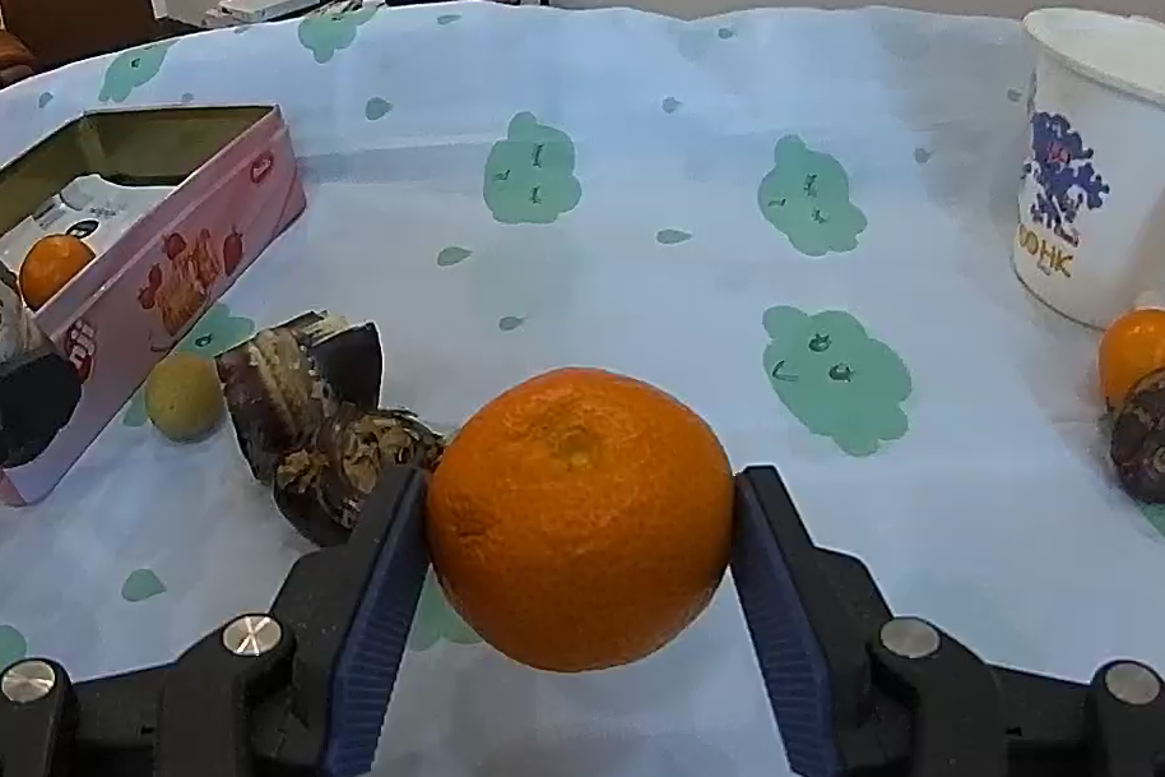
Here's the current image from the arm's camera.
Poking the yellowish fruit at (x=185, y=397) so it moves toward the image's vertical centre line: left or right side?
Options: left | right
left
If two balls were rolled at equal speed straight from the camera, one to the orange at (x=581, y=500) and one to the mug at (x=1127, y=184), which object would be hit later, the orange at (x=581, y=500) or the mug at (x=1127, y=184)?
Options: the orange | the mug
the mug
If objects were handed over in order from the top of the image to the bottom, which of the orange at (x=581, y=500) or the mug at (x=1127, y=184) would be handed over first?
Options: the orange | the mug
the mug
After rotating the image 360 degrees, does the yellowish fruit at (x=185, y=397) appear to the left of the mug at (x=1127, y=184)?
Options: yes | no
yes
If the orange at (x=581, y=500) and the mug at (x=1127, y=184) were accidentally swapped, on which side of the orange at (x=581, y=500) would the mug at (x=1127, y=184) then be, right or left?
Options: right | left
left
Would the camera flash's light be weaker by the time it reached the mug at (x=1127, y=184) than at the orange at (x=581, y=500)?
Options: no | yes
yes
